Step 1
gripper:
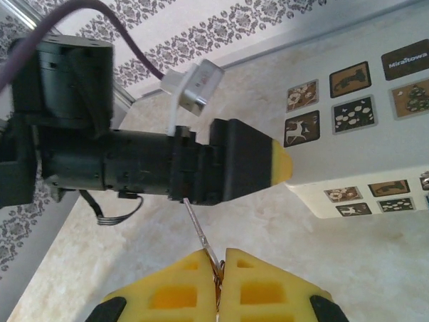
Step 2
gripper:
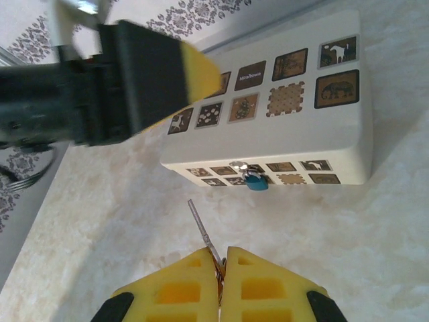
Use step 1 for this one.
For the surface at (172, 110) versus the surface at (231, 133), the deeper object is the surface at (172, 110).
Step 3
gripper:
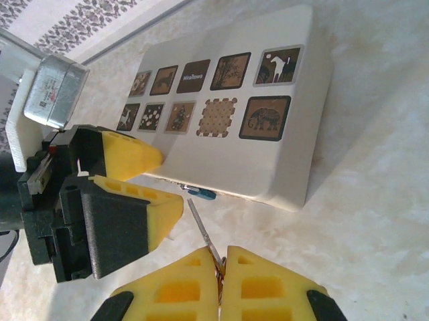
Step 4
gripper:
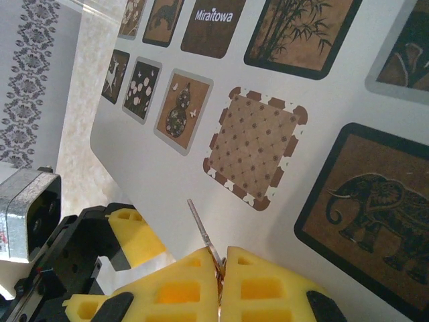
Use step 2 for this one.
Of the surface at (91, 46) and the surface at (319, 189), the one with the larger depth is the surface at (91, 46).
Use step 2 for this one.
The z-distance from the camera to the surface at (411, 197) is 249 mm.
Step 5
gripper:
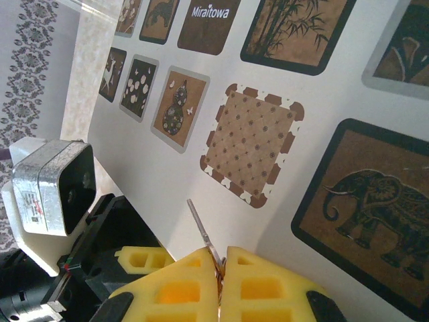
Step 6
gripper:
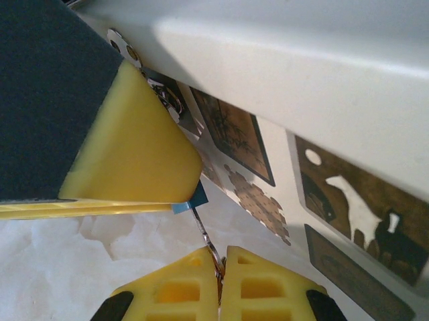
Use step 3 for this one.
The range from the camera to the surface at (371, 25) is 276 mm.
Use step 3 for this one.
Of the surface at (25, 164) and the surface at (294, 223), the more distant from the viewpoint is the surface at (294, 223).
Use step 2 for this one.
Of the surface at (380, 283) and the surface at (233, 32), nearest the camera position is the surface at (380, 283).
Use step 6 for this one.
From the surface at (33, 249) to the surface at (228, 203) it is 128 mm.
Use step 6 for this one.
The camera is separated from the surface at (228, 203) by 154 mm.
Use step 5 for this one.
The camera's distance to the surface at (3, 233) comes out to 603 mm.
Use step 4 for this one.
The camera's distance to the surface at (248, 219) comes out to 98 mm.
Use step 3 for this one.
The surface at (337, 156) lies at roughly 255 mm from the camera.
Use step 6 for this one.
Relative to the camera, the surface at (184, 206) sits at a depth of 86 mm.
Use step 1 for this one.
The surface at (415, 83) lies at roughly 241 mm from the camera.
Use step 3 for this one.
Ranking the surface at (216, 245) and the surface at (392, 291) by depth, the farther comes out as the surface at (216, 245).
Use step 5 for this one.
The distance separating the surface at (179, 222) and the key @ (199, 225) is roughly 19 mm.
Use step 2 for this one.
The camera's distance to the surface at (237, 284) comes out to 68 mm.
